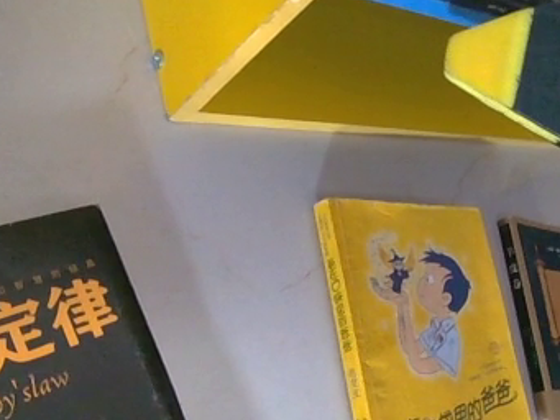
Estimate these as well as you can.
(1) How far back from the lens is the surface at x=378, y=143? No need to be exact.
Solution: The depth is 48 centimeters.
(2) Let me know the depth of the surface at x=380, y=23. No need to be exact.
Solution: The camera is 52 centimeters from the surface at x=380, y=23.
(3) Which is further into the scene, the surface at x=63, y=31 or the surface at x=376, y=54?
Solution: The surface at x=376, y=54, by depth.
